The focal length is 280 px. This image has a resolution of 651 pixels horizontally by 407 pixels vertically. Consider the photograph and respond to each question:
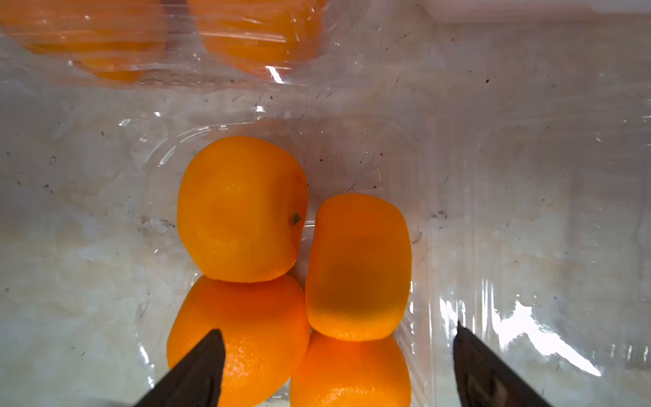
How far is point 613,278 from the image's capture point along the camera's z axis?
0.198 m

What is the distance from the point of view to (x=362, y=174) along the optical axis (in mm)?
196

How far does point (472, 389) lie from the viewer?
8.6 cm

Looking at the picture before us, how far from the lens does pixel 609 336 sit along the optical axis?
7.97 inches

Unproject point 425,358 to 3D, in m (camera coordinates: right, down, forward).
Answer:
(0.076, 0.109, 0.209)

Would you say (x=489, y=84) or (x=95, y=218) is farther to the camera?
(x=95, y=218)

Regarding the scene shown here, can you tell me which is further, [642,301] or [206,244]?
[642,301]

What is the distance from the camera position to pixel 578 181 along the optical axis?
0.628 ft

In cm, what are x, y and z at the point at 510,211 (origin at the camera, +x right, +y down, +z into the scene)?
(13.4, 0.5, 19.5)

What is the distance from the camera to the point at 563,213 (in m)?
0.194

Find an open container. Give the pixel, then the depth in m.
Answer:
(344, 150), 0.195 m

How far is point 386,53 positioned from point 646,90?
0.187 m

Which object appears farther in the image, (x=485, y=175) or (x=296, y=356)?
(x=485, y=175)

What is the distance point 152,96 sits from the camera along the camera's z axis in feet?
0.644

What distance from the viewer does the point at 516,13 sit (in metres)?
0.181

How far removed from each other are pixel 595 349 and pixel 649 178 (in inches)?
4.90

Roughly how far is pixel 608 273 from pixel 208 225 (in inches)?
10.84

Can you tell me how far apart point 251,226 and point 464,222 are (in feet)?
0.494
